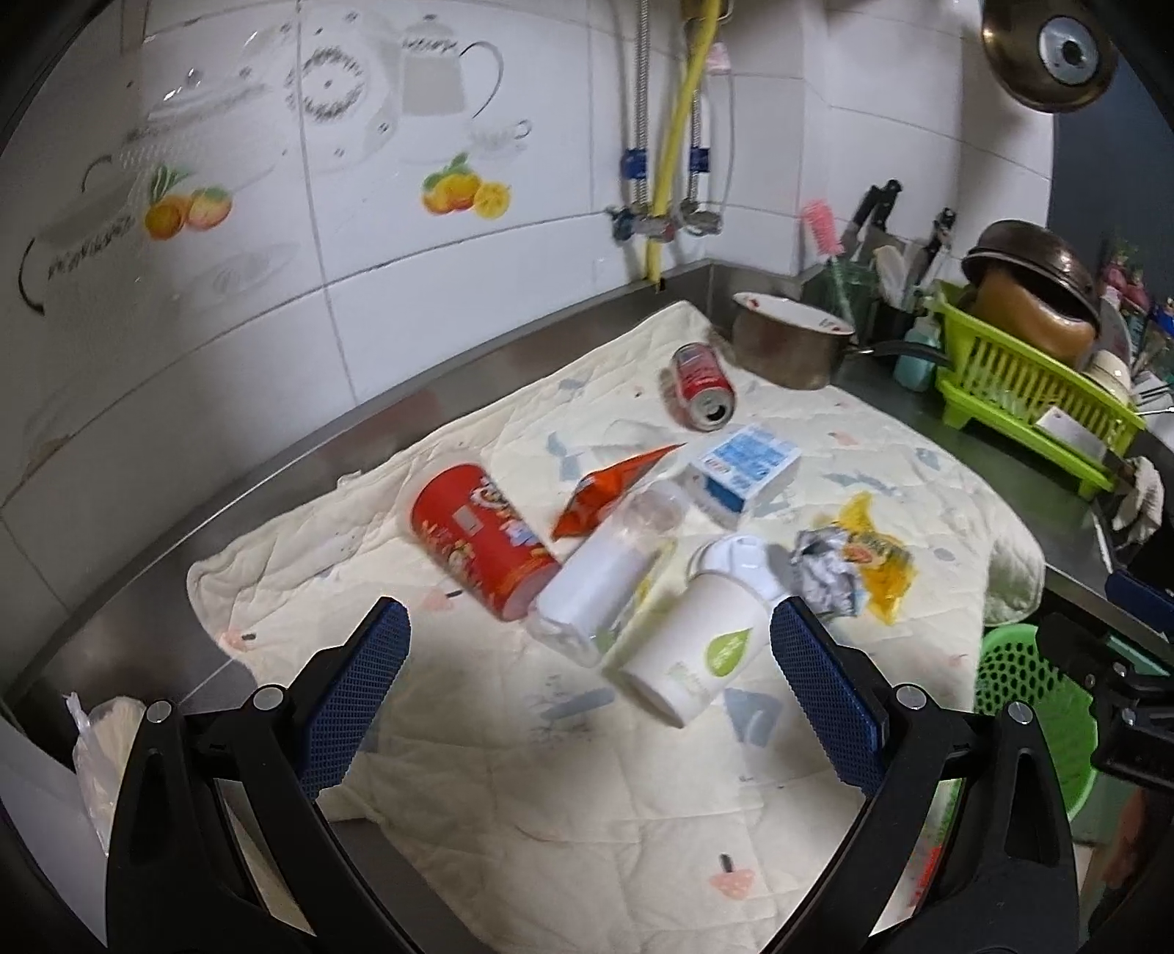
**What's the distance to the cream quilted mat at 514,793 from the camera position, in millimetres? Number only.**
216

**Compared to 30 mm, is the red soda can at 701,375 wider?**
yes

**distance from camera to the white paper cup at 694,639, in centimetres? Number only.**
23.8

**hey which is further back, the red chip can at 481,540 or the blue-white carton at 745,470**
blue-white carton

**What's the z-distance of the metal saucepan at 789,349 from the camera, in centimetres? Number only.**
54.5

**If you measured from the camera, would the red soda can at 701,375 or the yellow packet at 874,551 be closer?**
yellow packet

